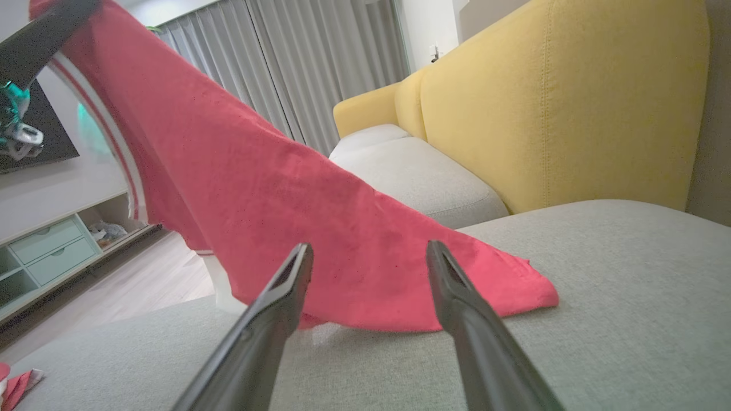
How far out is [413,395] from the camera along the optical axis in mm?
206

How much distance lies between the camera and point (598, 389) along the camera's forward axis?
0.593 ft

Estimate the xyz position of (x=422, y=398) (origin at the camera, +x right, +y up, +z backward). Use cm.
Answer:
(4.1, -12.3, -20.3)

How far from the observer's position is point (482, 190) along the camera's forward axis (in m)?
0.628

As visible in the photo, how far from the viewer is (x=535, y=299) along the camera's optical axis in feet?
0.817

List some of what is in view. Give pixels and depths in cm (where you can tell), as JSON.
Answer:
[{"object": "draped garment", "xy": [257, 189], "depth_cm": 23.4}, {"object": "low cabinet", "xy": [45, 245]}]

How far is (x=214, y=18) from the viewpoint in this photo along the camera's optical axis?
2970mm

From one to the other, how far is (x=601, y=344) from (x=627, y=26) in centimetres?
48.0

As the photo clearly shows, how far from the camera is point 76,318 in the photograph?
4.644ft

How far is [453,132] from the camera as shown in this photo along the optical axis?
0.953m

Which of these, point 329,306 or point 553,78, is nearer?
point 329,306

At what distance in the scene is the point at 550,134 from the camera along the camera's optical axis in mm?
474

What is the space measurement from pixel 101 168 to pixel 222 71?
1.646 metres

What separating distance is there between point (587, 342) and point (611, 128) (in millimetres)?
415

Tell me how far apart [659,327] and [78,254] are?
8.528ft

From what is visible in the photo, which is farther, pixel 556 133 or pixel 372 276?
pixel 556 133

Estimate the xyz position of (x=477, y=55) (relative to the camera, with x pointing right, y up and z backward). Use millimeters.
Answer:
(265, 411, -659)

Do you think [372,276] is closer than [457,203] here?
Yes
